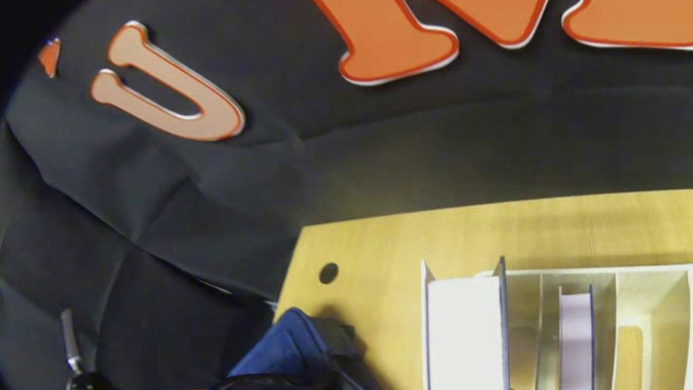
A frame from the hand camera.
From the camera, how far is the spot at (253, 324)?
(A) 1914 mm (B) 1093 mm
B
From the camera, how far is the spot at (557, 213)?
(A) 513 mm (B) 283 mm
A
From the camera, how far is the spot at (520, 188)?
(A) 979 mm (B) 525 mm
B
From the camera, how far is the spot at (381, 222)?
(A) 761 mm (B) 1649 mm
A
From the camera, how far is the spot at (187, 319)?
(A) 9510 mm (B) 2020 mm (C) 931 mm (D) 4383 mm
C
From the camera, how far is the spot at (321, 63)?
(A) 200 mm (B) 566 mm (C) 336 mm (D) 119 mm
C
